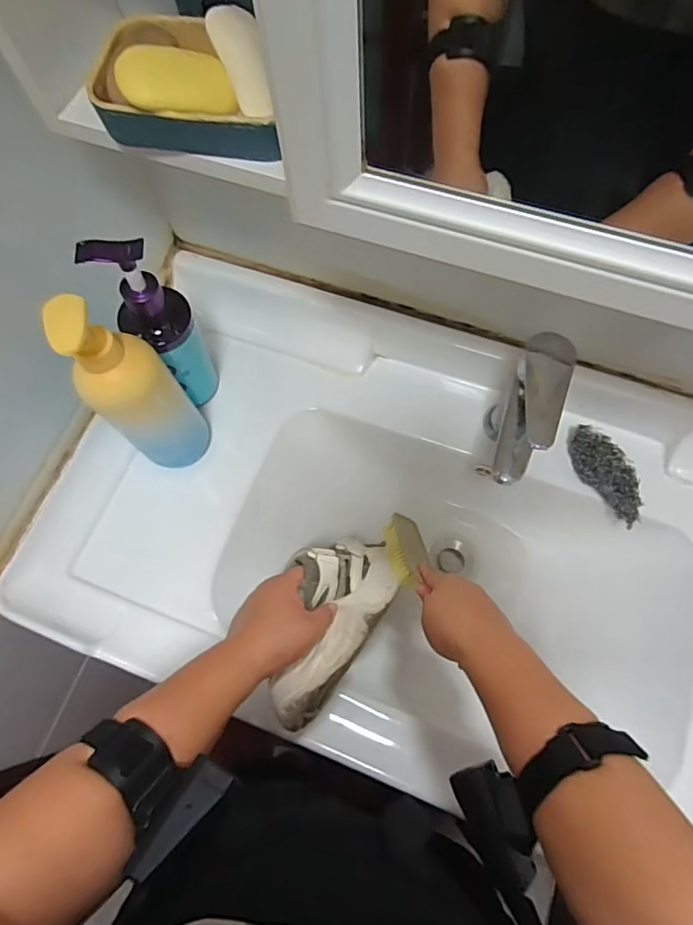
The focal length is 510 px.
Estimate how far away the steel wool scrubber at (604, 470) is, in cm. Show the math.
Endpoints: (569, 432), (641, 506)
Physical span ~ 11.2 cm
Span in the image = sqrt((641 - 569)**2 + (506 - 432)**2) = 103 px
Distance from the camera = focal length * physical span / span in the image = 510 * 11.2 / 103 = 55.5 cm
